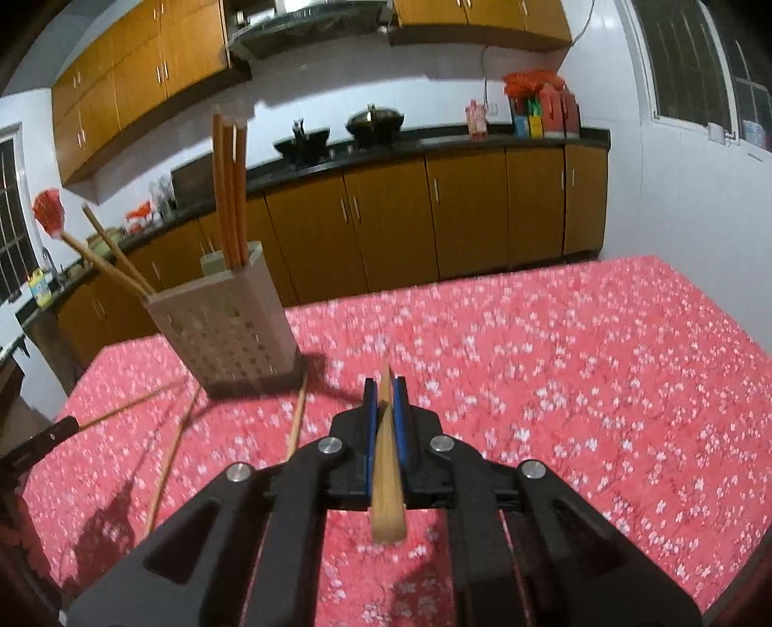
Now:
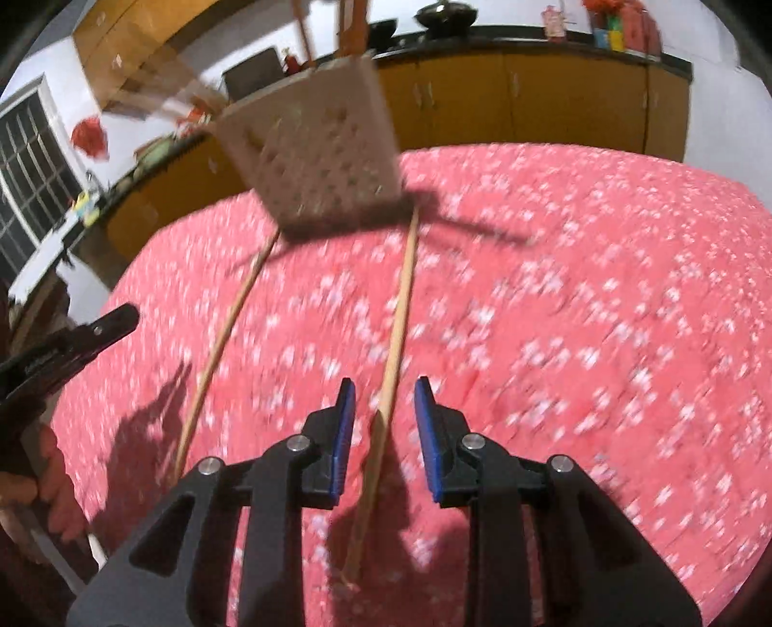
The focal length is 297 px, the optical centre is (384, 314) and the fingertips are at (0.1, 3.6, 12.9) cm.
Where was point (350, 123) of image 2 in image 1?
[243, 320]
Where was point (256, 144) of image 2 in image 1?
[177, 327]
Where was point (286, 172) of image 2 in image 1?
[203, 350]
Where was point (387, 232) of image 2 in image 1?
[282, 400]
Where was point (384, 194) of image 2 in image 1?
[277, 371]
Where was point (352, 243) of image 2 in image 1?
[256, 409]
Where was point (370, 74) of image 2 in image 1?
[257, 281]
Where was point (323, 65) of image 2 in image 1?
[218, 274]
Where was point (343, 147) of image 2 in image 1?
[241, 337]
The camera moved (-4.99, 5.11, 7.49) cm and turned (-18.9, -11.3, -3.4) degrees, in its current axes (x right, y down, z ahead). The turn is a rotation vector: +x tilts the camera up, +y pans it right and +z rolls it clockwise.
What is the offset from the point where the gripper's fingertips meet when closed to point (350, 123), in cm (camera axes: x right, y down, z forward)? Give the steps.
Same point in image 1: (243, 320)
Lens distortion: too large to triangulate
Depth by eye ≈ 17.7 cm
Right of the camera ≈ -2.4 cm
Down from the camera ≈ -13.5 cm
From the fingertips = (right, down, depth) - fingertips = (-2.4, -13.5, 17.7) - (0.1, 3.6, 12.9) = (-2.5, -17.1, 4.8) cm
Between the fingers? no
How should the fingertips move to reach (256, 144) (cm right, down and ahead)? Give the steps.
Same point in image 1: (177, 327)
Lens distortion: too large to triangulate
Depth by eye ≈ 19.0 cm
Right of the camera ≈ -10.1 cm
Down from the camera ≈ -13.4 cm
From the fingertips = (right, down, depth) - fingertips = (-10.1, -13.4, 19.0) - (0.1, 3.6, 12.9) = (-10.2, -17.0, 6.1) cm
Between the fingers? no
